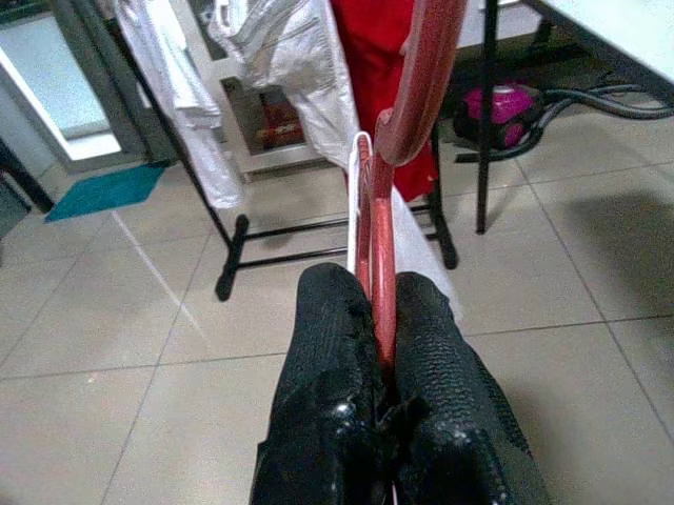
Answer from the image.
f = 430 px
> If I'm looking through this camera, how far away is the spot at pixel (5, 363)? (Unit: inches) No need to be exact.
47 inches.
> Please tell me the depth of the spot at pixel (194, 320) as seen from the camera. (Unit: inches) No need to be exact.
45 inches.
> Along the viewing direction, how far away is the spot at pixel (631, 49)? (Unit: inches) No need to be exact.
12 inches.
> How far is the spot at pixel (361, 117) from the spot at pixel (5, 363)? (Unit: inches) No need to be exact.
47 inches.
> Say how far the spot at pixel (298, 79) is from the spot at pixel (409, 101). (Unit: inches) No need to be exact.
34 inches.
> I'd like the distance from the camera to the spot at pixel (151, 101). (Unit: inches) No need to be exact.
39 inches.
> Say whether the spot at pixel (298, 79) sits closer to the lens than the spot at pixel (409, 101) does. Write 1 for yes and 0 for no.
0
